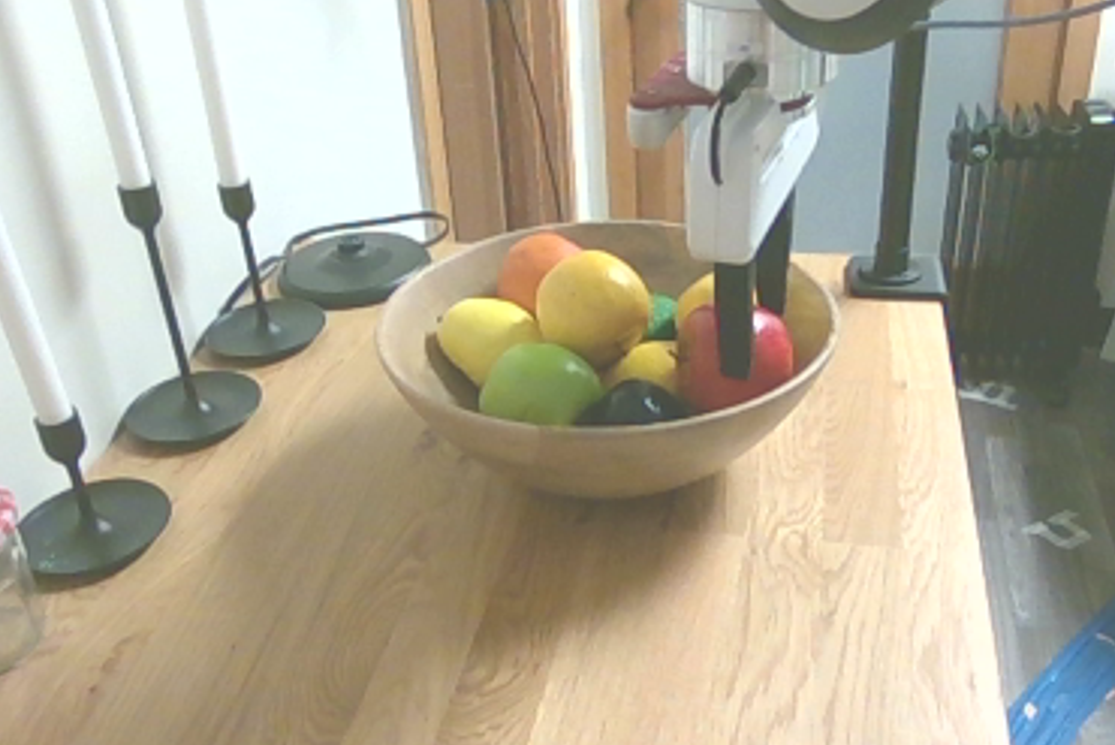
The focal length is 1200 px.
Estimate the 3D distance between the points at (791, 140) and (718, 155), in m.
0.115
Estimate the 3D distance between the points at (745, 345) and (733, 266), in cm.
5.7
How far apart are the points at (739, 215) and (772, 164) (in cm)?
6.0
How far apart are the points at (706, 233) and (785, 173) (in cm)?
9.6
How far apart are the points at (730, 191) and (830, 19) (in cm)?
12.5
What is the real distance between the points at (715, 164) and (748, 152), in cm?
1.9
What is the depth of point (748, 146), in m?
0.620
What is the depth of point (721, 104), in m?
0.613
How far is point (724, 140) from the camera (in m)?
0.620
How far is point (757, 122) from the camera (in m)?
0.629
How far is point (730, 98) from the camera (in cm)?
61.6
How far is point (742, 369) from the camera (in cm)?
73.5
